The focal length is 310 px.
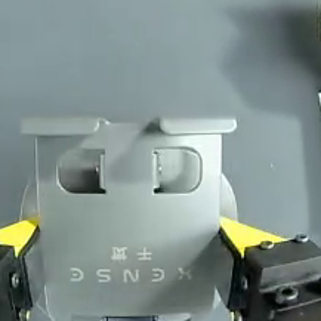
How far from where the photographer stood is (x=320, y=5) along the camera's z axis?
0.885 feet

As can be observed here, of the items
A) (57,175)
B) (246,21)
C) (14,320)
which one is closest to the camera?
(14,320)

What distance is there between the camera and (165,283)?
104mm

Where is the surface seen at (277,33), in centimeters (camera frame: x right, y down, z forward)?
(11.4, -11.5, 26.4)

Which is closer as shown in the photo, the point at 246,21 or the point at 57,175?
the point at 57,175

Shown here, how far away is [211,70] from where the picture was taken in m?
0.257

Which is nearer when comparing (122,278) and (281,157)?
(122,278)

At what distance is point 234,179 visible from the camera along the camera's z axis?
0.870ft

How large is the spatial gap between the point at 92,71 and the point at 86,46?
0.023 m

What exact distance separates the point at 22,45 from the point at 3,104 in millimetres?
54

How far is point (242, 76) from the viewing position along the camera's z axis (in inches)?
10.27

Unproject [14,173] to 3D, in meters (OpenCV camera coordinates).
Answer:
(-0.120, 0.014, 0.240)

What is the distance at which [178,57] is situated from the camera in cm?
25.2

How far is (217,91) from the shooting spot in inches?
10.19

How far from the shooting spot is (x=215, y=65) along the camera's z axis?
25.7cm

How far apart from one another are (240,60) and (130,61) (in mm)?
97

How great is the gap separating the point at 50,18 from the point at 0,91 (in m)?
0.077

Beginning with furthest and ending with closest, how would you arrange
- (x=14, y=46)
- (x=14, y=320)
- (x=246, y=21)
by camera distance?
(x=246, y=21)
(x=14, y=46)
(x=14, y=320)

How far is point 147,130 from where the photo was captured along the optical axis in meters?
0.097

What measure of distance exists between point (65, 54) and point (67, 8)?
1.68 inches

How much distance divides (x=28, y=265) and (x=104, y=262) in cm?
2.5

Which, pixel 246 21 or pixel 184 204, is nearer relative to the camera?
pixel 184 204

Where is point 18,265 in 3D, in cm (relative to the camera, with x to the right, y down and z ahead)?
(-4.0, 3.2, 8.1)
